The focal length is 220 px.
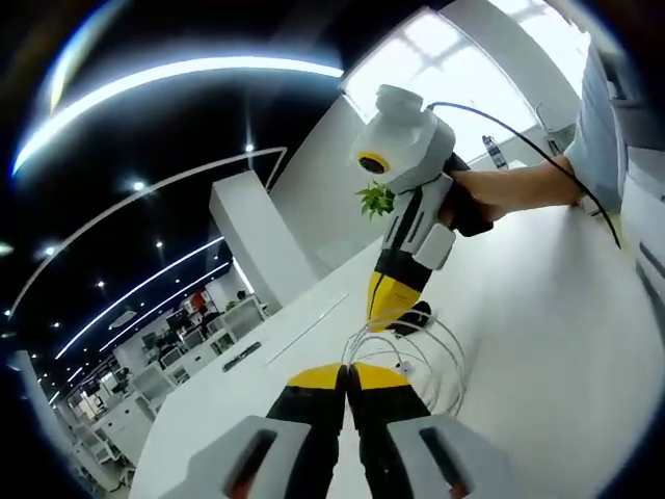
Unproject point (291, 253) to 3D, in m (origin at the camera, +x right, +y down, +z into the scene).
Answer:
(-0.722, -0.131, 2.997)

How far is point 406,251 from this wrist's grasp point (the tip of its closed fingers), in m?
0.084

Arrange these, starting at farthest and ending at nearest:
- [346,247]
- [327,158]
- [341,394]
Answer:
[327,158] > [346,247] > [341,394]

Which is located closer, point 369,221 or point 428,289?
point 428,289

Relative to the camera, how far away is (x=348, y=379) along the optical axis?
0.329 feet

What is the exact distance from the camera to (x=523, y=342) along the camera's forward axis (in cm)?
11.6

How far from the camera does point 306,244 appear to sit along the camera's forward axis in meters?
3.835

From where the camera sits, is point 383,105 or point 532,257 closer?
point 383,105

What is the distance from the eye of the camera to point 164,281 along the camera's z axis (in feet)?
13.479

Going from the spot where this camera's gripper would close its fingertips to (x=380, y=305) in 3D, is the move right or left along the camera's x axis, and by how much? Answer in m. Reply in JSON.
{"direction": "right", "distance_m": 0.031}

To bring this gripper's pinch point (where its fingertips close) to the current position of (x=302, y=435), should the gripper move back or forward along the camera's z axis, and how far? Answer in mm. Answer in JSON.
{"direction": "back", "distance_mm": 76}

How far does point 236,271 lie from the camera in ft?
15.655

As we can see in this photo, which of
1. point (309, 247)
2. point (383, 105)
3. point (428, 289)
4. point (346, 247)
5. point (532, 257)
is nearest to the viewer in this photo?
point (383, 105)

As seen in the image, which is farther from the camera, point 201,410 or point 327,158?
point 327,158

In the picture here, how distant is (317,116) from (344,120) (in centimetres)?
52.2

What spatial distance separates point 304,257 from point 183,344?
9.848 feet

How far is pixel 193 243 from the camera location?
12.707ft

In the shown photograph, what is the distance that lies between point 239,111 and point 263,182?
1746 mm

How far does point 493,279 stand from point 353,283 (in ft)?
1.615

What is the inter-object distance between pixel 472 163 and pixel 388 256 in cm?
213.5

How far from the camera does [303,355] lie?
1.190 feet

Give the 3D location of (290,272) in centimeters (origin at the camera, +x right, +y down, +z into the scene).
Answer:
(-71.8, 13.9, 291.8)

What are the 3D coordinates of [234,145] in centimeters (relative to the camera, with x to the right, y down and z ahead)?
(-141.1, -151.8, 229.5)

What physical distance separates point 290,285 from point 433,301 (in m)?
2.743

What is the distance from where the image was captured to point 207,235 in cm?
399.1

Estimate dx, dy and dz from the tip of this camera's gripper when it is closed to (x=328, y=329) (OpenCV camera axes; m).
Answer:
(-0.027, 0.082, 0.300)

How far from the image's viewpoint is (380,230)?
275.4 centimetres
